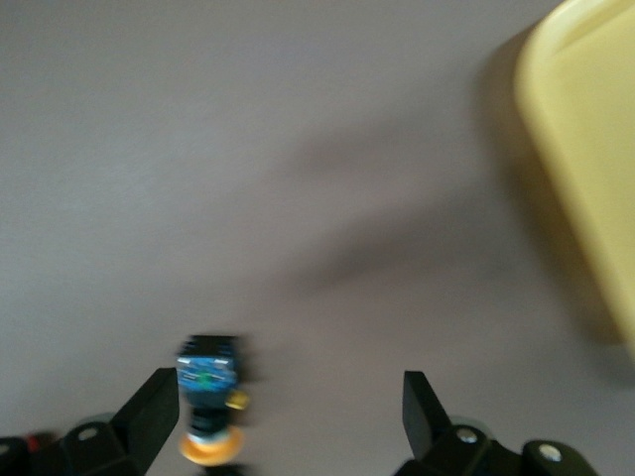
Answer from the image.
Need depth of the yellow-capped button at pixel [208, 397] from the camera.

25.4 cm

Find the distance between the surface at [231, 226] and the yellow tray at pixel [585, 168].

22.8 cm

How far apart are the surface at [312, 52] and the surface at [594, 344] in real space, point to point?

27.4 cm

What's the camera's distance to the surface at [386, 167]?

23.9 cm

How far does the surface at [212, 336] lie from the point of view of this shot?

26.6 cm

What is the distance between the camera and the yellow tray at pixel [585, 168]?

24.0 cm

